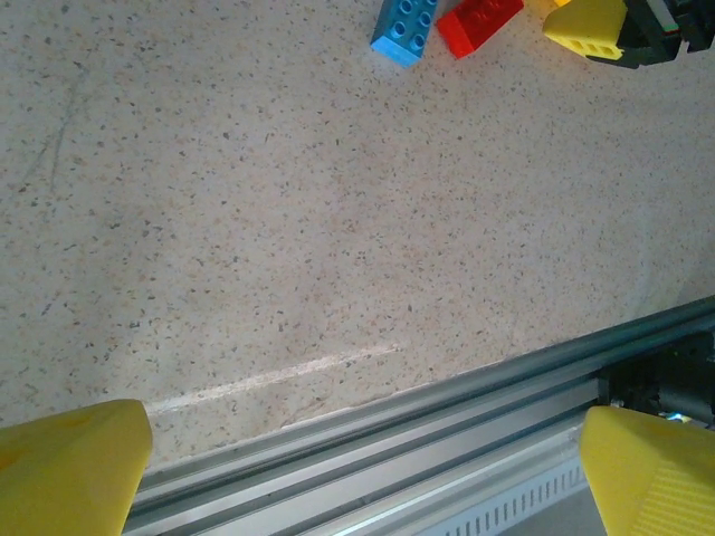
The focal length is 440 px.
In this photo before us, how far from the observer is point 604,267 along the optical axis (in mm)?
430

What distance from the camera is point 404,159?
0.32 m

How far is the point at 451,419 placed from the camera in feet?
1.18

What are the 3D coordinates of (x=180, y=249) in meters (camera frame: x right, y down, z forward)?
(-0.104, -0.010, 0.254)

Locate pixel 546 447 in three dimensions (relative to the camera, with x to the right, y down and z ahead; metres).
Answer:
(0.180, 0.171, 0.411)

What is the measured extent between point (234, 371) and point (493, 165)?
0.832ft

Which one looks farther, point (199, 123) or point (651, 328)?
point (651, 328)

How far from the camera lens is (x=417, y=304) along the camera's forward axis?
332mm

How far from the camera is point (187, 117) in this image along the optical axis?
0.820 feet

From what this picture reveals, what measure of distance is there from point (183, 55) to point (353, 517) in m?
0.33

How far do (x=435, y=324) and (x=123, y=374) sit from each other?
21.7 cm

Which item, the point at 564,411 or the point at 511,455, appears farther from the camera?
the point at 564,411

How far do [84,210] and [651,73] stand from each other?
0.52 metres

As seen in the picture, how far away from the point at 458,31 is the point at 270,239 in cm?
19.7

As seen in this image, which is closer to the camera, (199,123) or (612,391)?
(199,123)

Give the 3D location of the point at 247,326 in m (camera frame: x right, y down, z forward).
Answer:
(-0.070, 0.037, 0.275)

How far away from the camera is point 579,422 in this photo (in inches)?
16.94

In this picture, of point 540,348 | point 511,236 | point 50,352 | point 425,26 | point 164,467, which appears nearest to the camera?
point 50,352

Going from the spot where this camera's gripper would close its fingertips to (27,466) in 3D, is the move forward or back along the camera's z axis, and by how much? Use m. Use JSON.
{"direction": "back", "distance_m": 0.028}

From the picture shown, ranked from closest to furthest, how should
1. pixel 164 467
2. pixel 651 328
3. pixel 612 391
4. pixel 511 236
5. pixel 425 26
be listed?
pixel 164 467
pixel 425 26
pixel 511 236
pixel 612 391
pixel 651 328

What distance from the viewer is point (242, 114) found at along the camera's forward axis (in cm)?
26.3

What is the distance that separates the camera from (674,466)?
6.6 cm

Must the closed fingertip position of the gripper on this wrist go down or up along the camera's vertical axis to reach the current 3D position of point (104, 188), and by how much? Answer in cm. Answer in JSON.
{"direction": "up", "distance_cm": 7.7}

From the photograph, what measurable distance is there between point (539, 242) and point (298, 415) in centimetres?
25.2

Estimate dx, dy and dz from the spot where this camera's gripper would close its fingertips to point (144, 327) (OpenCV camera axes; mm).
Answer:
(-124, 1, 156)

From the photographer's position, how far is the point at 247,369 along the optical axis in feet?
0.91

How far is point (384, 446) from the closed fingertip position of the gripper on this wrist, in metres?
0.26
